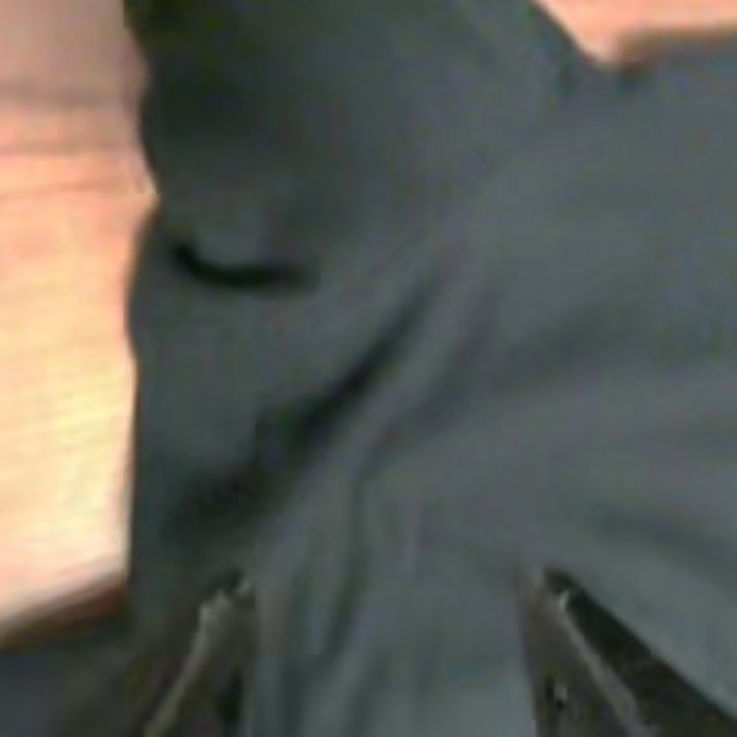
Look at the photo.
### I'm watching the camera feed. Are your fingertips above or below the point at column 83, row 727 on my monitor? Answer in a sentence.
The fingertips appear above the point at column 83, row 727 in the image.

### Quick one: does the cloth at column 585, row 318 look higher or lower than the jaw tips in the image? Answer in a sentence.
The cloth at column 585, row 318 is higher in the image.

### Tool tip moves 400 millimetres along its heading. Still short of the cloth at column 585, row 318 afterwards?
no

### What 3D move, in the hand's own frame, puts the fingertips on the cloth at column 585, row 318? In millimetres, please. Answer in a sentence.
Move the gripper 74 millimetres to the right, 23 millimetres down and 167 millimetres forward.

